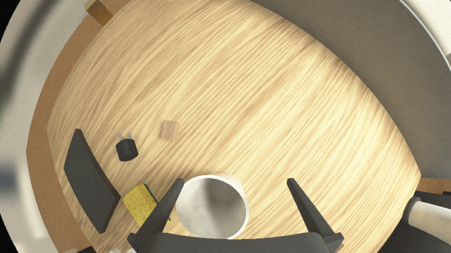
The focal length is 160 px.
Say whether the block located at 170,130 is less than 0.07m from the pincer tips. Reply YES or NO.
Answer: NO
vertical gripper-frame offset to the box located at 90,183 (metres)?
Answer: Down by 0.113m
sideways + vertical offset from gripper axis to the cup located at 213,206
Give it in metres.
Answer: Left by 0.032m; down by 0.089m
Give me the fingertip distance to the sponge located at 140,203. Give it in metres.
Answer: 0.208m
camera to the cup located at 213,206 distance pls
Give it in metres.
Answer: 0.210m
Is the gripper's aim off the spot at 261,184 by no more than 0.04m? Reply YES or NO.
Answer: NO
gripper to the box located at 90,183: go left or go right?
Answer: Left
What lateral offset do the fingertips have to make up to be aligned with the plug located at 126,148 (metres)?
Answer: Left by 0.195m
